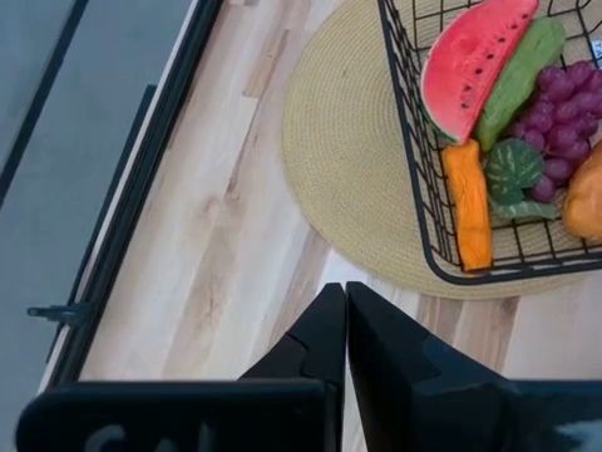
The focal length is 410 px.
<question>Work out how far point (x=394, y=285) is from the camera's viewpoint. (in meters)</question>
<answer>Looks like 0.379 meters.</answer>
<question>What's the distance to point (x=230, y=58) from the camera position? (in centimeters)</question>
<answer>Maybe 48.6 centimeters.</answer>
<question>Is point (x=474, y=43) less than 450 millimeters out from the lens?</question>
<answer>Yes</answer>
